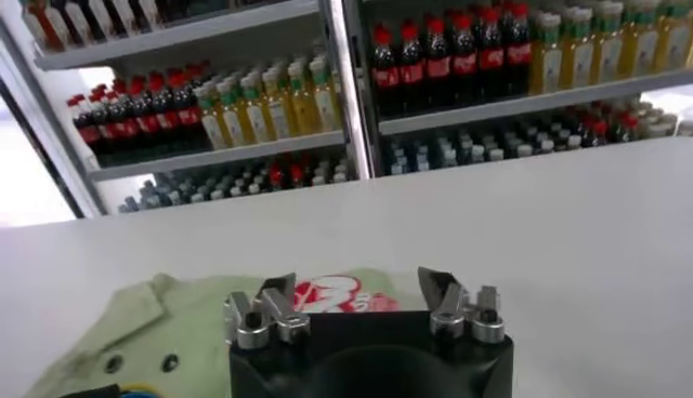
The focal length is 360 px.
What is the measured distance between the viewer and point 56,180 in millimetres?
1129

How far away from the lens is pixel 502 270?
33.0 cm

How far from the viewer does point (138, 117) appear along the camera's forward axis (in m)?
1.12

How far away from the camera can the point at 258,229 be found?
481mm

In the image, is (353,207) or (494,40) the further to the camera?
(494,40)

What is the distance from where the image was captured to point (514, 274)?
0.32 metres

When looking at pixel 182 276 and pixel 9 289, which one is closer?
pixel 182 276

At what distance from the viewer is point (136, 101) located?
1100 millimetres

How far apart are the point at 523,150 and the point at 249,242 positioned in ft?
2.91

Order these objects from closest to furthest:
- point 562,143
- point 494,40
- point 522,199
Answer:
1. point 522,199
2. point 494,40
3. point 562,143

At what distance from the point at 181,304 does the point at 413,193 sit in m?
0.31

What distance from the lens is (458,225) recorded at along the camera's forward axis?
40.4cm

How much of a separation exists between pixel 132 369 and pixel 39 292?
251mm

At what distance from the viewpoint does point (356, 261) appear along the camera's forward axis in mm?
383

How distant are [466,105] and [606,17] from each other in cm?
38.4

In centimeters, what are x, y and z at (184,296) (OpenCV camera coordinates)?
(-17.7, 10.0, 38.1)

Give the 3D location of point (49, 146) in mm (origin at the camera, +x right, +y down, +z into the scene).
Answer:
(-1657, -313, 1957)

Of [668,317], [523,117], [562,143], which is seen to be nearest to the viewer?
[668,317]

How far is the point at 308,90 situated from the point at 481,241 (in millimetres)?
815

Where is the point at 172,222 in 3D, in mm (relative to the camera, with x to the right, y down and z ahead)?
(-275, 29, 552)

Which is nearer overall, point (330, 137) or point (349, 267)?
point (349, 267)

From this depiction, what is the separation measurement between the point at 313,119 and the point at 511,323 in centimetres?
90.2

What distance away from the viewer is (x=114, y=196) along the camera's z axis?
2.05 m
